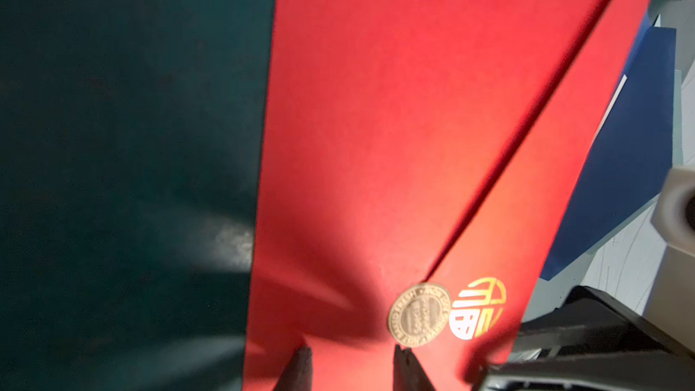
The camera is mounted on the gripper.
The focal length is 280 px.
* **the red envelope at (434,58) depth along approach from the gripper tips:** 1.5 centimeters
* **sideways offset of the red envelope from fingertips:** right by 1.9 centimeters
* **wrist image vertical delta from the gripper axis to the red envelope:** up by 8.6 centimeters
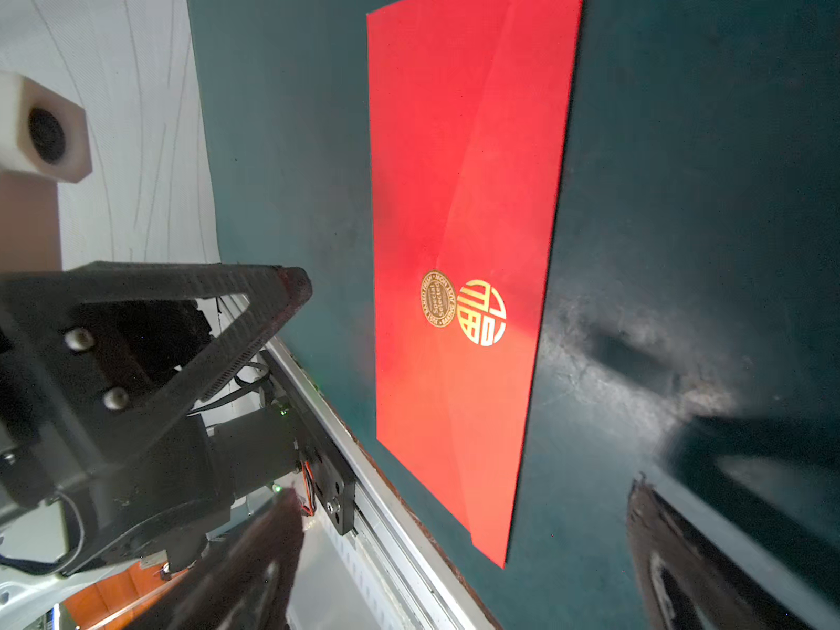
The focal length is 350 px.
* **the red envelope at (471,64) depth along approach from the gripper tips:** 8.8 centimeters
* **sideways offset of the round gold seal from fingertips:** left by 1.1 centimeters
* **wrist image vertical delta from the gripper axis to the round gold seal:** up by 2.3 centimeters
